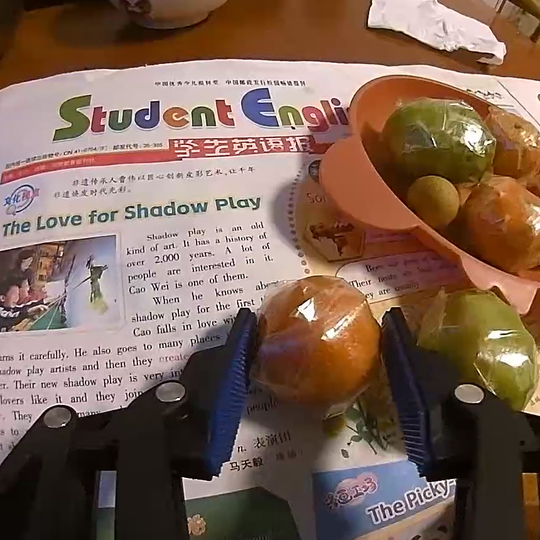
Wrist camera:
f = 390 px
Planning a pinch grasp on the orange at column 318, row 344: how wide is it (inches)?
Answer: 1.4 inches wide.
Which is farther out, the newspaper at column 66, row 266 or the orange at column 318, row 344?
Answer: The more distant is the newspaper.
